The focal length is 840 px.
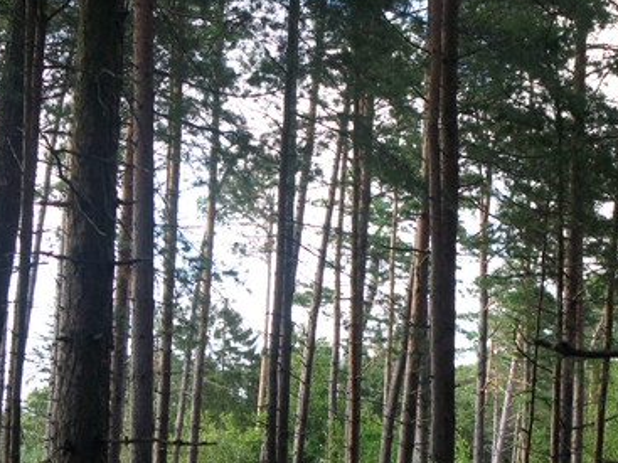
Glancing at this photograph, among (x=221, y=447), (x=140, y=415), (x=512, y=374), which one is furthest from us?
(x=512, y=374)

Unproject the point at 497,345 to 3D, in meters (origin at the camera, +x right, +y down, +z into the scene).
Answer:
(7.05, 4.29, 30.98)

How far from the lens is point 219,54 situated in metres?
10.4

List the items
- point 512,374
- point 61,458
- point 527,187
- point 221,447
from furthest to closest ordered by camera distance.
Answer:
point 512,374
point 221,447
point 527,187
point 61,458

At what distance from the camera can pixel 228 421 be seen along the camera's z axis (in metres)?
24.1

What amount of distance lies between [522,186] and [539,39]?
2.15m

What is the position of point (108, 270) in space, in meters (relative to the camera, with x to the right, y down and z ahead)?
(-1.32, 0.26, 5.75)

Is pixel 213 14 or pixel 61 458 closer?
pixel 61 458

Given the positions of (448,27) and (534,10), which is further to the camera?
(534,10)

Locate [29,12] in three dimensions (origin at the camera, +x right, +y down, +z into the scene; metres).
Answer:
(-2.11, -1.66, 6.71)

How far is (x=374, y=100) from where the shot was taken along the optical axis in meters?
15.6

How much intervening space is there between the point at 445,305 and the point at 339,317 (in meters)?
10.3

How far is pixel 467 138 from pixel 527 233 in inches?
59.2

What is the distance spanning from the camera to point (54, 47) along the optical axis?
10.1 metres

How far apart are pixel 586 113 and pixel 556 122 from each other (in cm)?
110

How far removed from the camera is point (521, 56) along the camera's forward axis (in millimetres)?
9302

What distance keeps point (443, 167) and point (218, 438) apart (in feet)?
57.6

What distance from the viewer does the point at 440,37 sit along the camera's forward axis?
892 centimetres

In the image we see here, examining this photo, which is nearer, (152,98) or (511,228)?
(152,98)

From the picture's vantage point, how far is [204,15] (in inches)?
404

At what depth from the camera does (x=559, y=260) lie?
8.64m

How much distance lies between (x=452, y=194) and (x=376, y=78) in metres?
2.88

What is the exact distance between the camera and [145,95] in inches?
360
